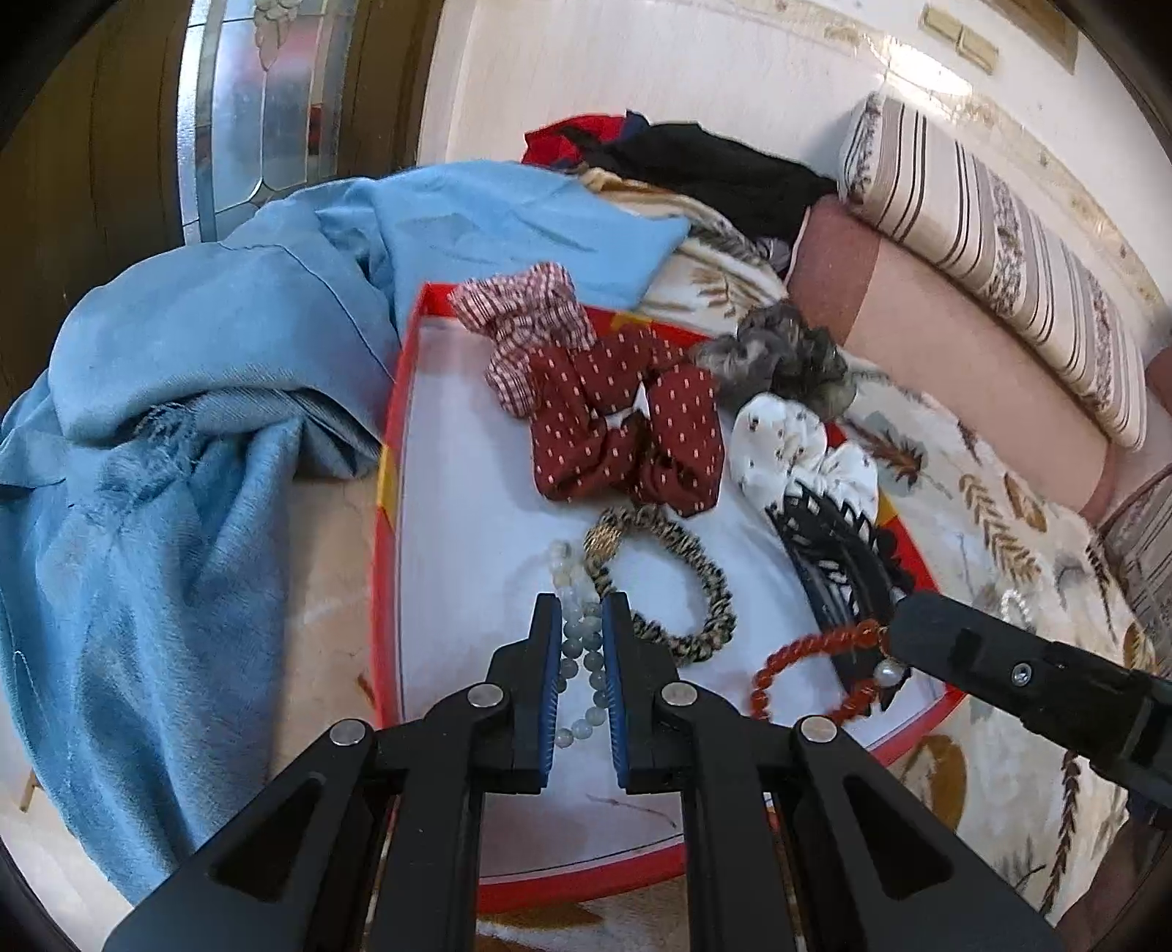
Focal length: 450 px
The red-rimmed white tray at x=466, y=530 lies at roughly 16.0 cm from the camera.
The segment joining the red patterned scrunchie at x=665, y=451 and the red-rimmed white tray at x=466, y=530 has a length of 7.9 cm.
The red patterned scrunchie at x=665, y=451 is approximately 7.3 cm in width.
